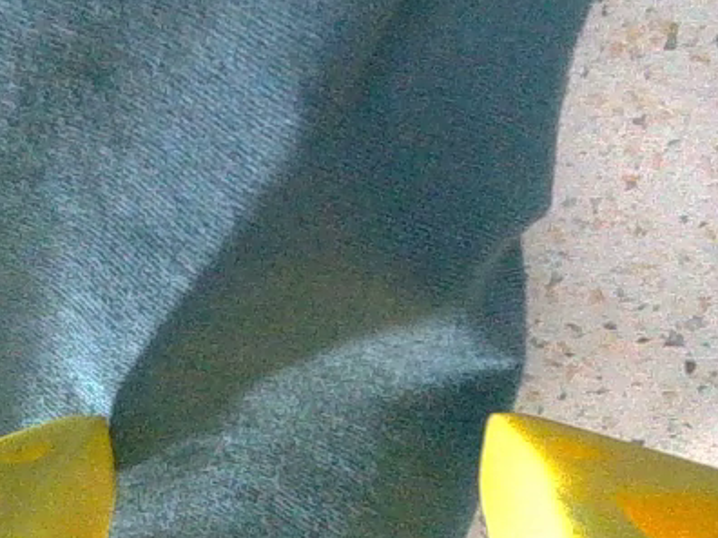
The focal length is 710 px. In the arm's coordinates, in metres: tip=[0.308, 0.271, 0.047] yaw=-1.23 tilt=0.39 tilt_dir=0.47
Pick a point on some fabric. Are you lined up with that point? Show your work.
Fabric: at (66, 73)
Spot straight below the gripper: (301, 404)
Error right in the picture ≈ -0.031 m
Error up in the picture ≈ 0.050 m
Picture right, in the arm's axes = (cos(yaw), sin(yaw)) = (cos(-1.23), sin(-1.23)) = (0.334, -0.942)
Picture up, in the arm's axes = (-sin(yaw), cos(yaw)) = (0.942, 0.334)
Move = error right × picture right + error up × picture up = -0.031 × (0.334, -0.942) + 0.050 × (0.942, 0.334) = (0.037, 0.046) m
New position = tip + move = (0.308, 0.271) + (0.037, 0.046) = (0.345, 0.317) m
Length of the move = √(0.037² + 0.046²) = 0.059 m
Lined up (within 0.02 m)? 0.059 ≥ 0.02, so no
